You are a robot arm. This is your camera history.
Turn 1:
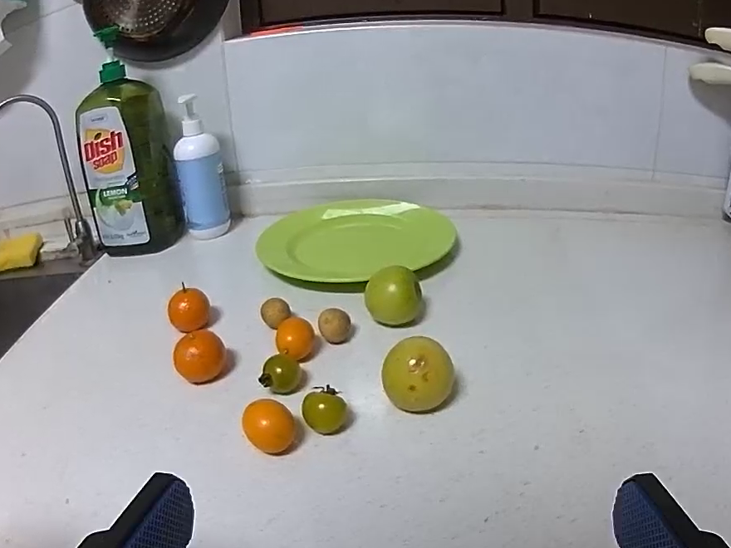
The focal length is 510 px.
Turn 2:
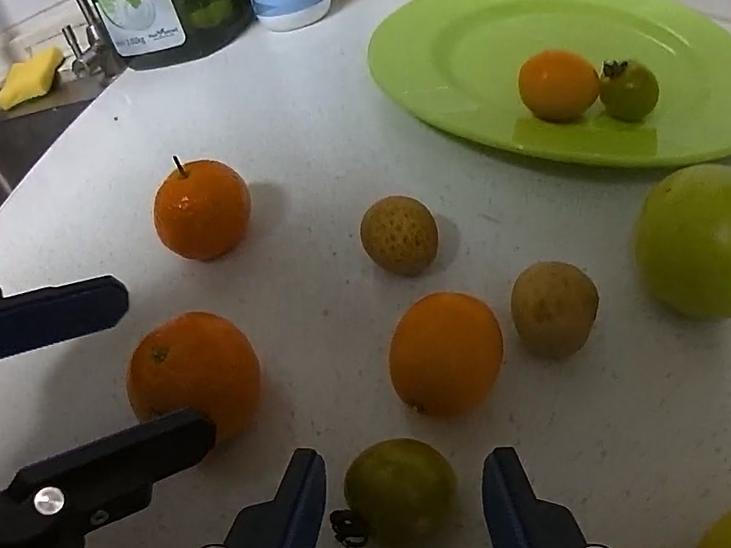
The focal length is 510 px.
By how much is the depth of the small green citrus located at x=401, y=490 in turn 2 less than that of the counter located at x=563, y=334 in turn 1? 30 centimetres
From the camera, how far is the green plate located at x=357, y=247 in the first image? 56 centimetres
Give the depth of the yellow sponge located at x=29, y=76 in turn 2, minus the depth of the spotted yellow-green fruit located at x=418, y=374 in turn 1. 8 centimetres
